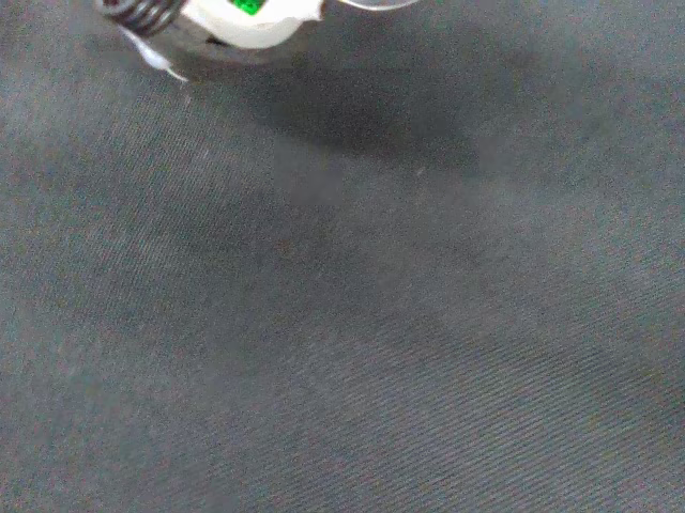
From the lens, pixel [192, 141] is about 145 mm away.
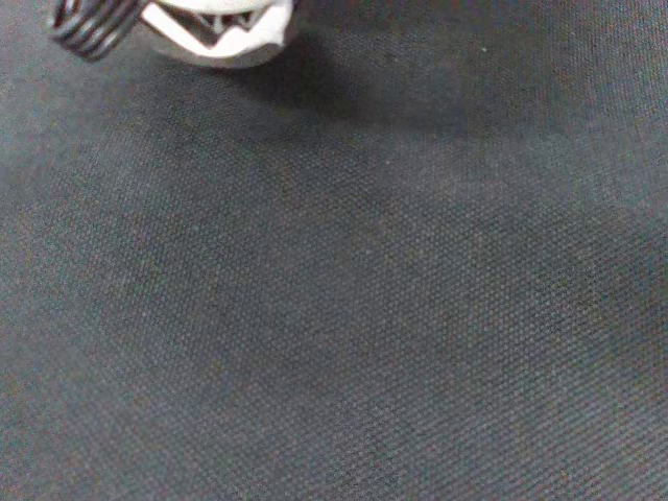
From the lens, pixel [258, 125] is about 114 mm away.
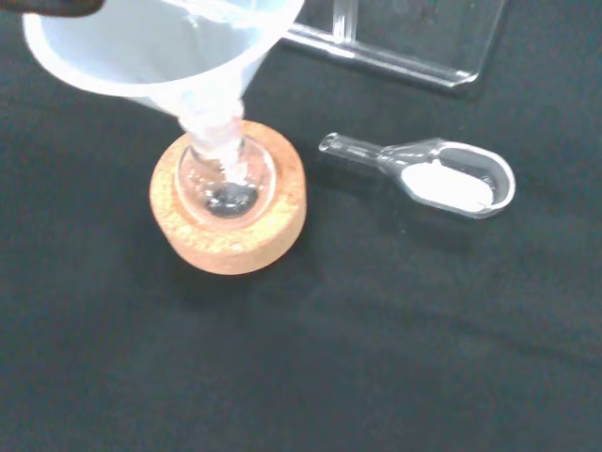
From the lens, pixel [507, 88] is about 353 mm away.
